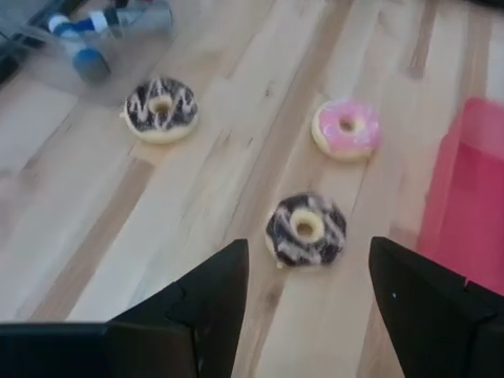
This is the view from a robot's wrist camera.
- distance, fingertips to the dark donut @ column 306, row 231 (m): 0.230
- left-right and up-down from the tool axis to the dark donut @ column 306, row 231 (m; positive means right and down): [0.012, 0.096]
